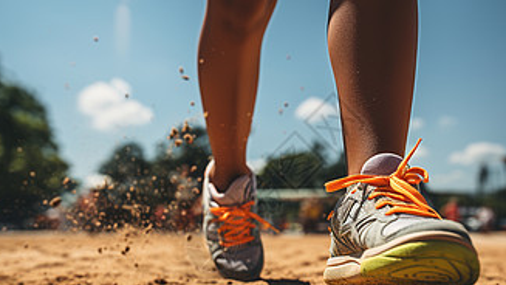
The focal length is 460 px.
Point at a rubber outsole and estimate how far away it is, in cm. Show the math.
Location: (407, 268)
Opposite edges: (324, 274), (478, 264)
Apparent size = √((478 - 324)² + (274 - 264)²) = 154 px
Real size ≈ 15.4 cm
Depth = focal length × real size / apparent size = 460 × 15.4 / 154 = 46.0 cm
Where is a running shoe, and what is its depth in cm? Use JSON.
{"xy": [395, 233], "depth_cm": 47.5}
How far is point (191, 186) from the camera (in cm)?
103.5
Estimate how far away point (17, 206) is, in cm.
97.2
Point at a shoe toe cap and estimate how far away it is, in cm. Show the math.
Location: (240, 262)
Opposite edges: (215, 265), (262, 260)
Apparent size = √((262 - 215)² + (265 - 260)²) = 47 px
Real size ≈ 8.3 cm
Depth = focal length × real size / apparent size = 460 × 8.3 / 47 = 81.2 cm
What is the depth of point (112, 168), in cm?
101.7
